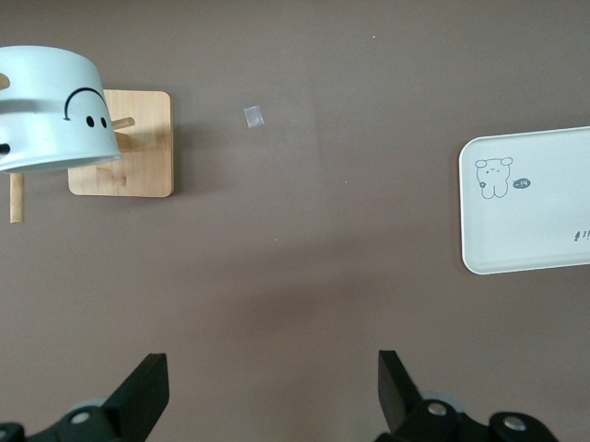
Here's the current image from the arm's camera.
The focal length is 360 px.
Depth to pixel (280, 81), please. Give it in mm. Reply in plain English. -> Pixel (280, 81) is at a depth of 542 mm.
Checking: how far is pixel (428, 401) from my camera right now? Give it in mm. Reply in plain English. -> The range from the camera to pixel (428, 401) is 109 mm.
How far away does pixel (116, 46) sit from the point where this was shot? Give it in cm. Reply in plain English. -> Along the camera's viewing axis, pixel (116, 46) is 53.3 cm out.
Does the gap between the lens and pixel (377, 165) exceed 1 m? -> No.
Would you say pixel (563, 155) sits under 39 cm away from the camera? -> No.
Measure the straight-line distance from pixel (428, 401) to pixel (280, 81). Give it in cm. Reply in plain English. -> The distance from pixel (428, 401) to pixel (280, 81) is 51.6 cm.
